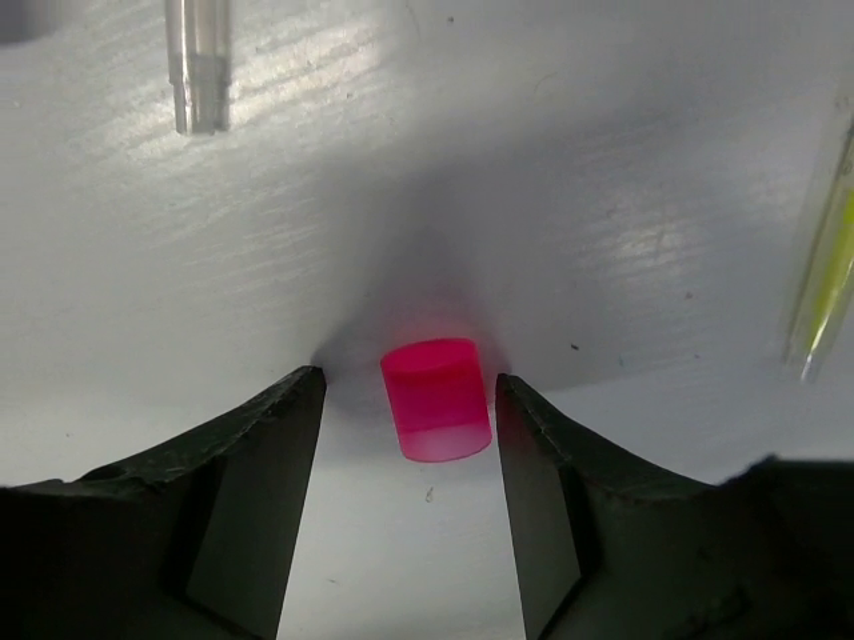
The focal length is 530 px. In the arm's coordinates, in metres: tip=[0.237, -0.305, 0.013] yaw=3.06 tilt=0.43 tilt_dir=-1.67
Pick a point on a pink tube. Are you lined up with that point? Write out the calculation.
Pink tube: pixel (434, 379)
Going straight down, the gripper lands at: (405, 383)
Offset right in the image: about 0.007 m
Offset up in the image: about 0.007 m
Image right, in the arm's axes = (cos(yaw), sin(yaw)) = (cos(3.06), sin(3.06)) = (-0.997, 0.082)
Image up, in the arm's axes = (-sin(yaw), cos(yaw)) = (-0.082, -0.997)
Move = offset right * image right + offset up * image up = 0.007 * (-0.997, 0.082) + 0.007 * (-0.082, -0.997) = (-0.008, -0.006) m
Goal = tip + move = (0.237, -0.305) + (-0.008, -0.006) = (0.229, -0.311) m
Distance to move = sqrt((-0.008)^2 + (-0.006)^2) = 0.010 m
Lined up (within 0.02 m)? 0.010 < 0.02, so yes
